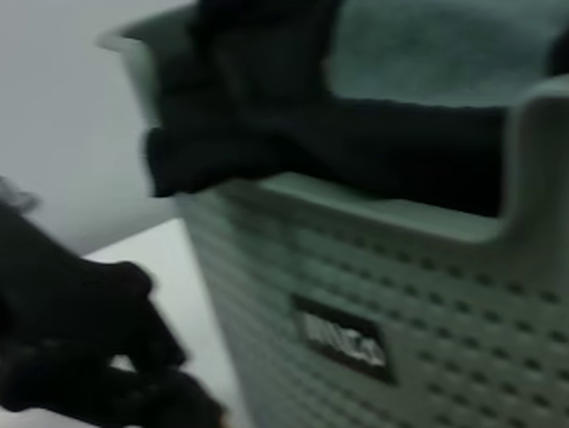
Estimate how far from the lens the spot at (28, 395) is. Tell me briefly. The camera is separated from the spot at (28, 395) by 15.2 inches.
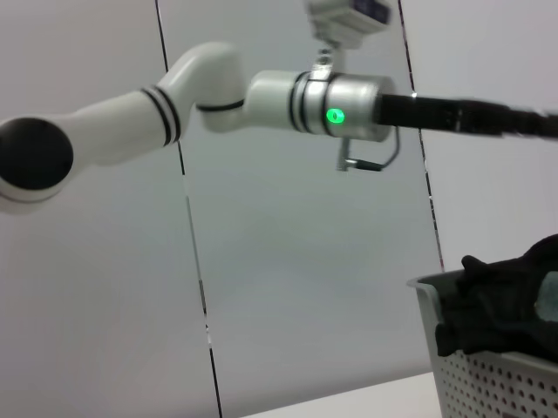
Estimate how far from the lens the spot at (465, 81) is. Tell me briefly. The camera is separated from the spot at (465, 81) by 31.7 inches.
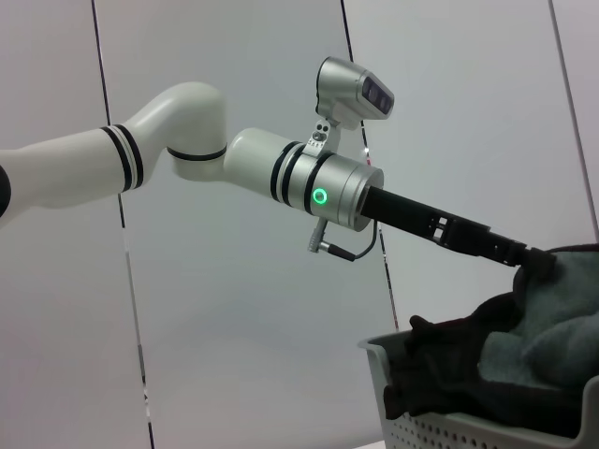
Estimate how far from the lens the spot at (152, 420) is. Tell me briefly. The camera is separated from the spot at (152, 420) by 31.8 inches.
